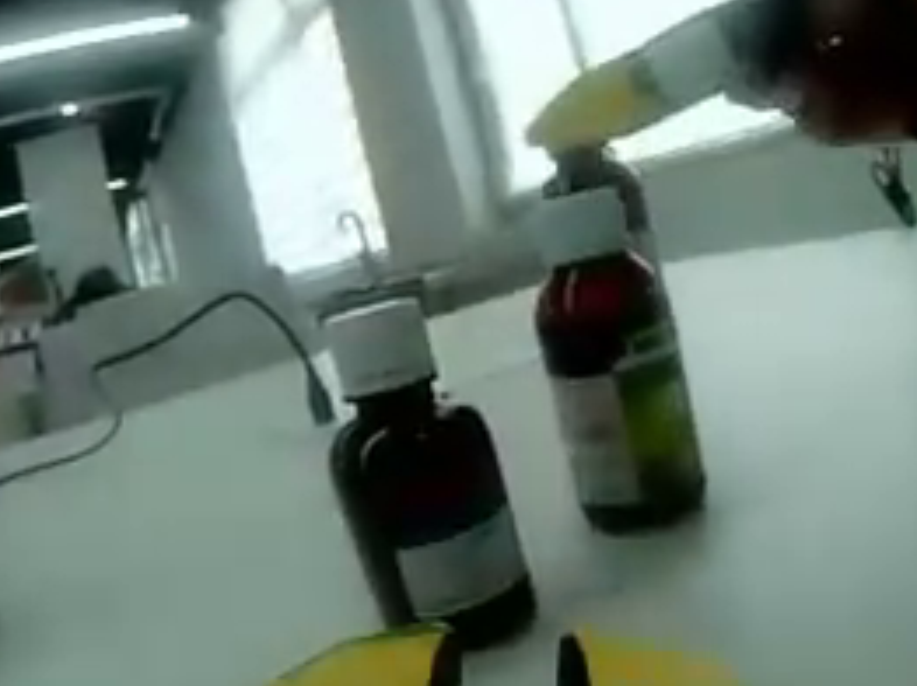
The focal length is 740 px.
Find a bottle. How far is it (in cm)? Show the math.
Pixel: (414, 456)
Edge pixels: (342, 499), (494, 456)
Size in pixels = sqrt((494 - 342)^2 + (499 - 456)^2) = 158 px
True size ≈ 4.5 cm
Distance = focal length * true size / size in pixels = 740 * 4.5 / 158 = 21.1 cm
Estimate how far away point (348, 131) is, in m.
3.31
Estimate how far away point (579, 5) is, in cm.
202.4
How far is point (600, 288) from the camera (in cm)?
25.2
